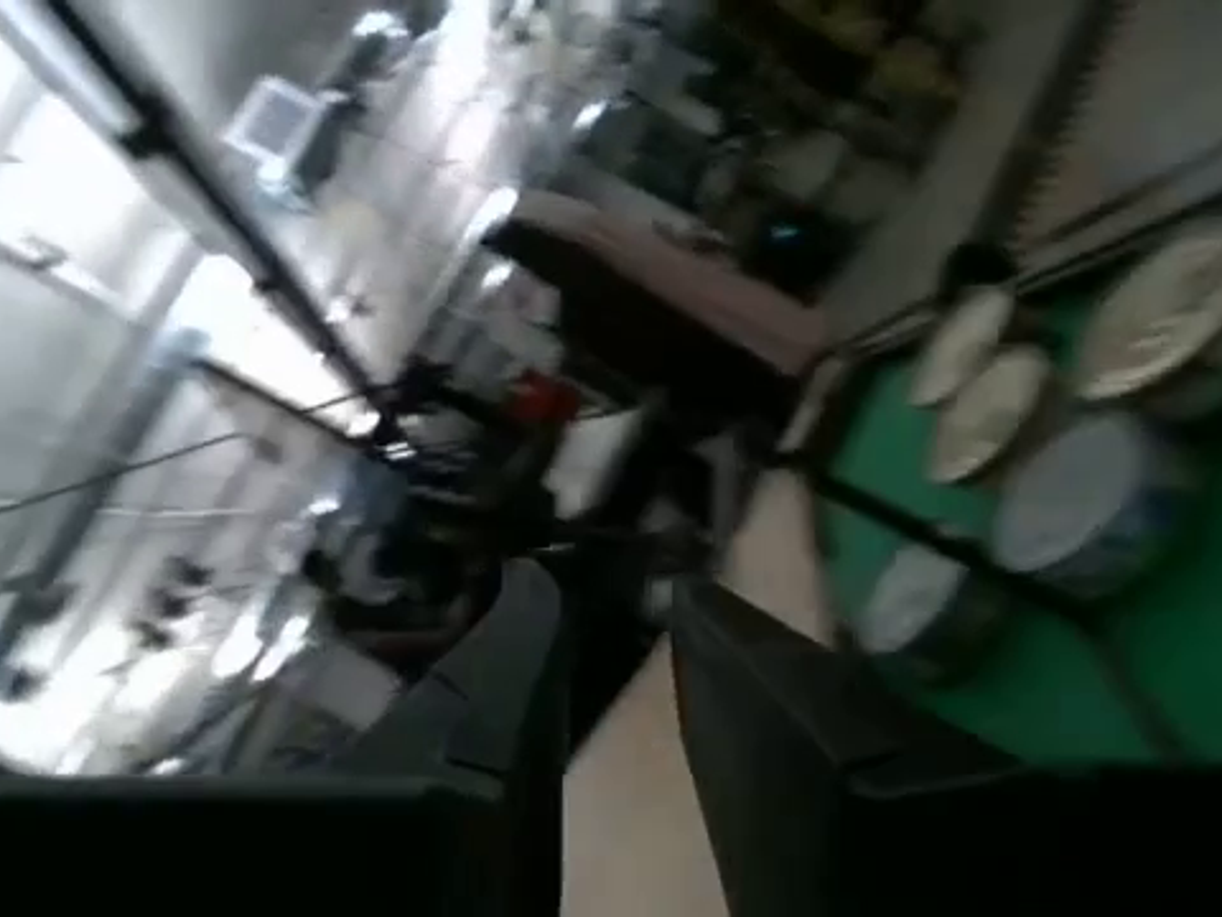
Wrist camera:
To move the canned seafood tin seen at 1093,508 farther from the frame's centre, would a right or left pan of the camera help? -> Left.
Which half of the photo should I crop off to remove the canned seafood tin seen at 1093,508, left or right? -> Right.
